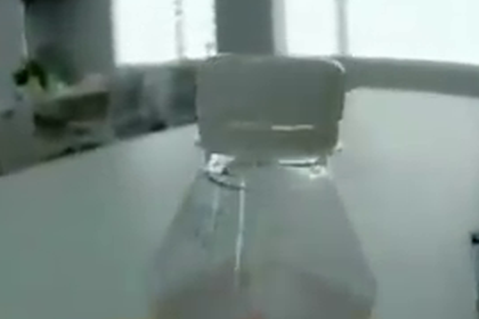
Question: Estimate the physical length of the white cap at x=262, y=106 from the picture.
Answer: 0.029 metres

